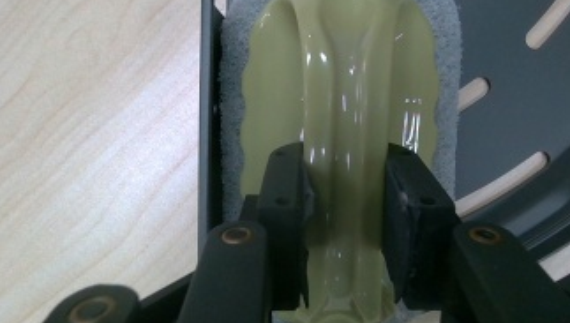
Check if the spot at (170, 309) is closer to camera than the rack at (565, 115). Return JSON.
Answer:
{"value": true}
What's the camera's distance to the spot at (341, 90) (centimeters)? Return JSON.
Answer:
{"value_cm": 9.1}
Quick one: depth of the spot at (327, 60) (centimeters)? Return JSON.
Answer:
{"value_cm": 9.0}
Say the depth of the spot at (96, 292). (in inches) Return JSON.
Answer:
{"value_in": 2.5}
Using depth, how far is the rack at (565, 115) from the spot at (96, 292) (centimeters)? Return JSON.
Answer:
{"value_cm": 17.2}
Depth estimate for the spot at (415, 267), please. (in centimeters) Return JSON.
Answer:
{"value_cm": 7.8}
